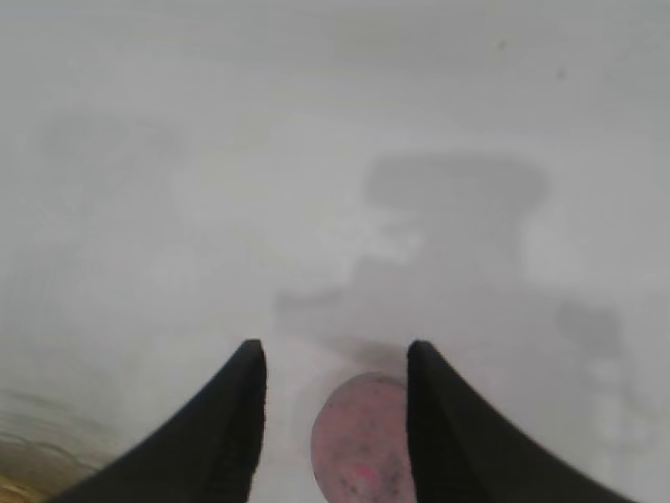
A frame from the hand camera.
Between the spot at pixel (593, 79) and the spot at pixel (40, 297), which is nearer the lens? the spot at pixel (593, 79)
Between the spot at pixel (217, 264) and the spot at pixel (380, 421), which is nearer the lens? the spot at pixel (380, 421)
Between the spot at pixel (443, 421) and the spot at pixel (512, 81), which is nearer the lens? the spot at pixel (443, 421)
Need depth of the spot at pixel (467, 92) from the camera. I need it in cm. 24.8 cm
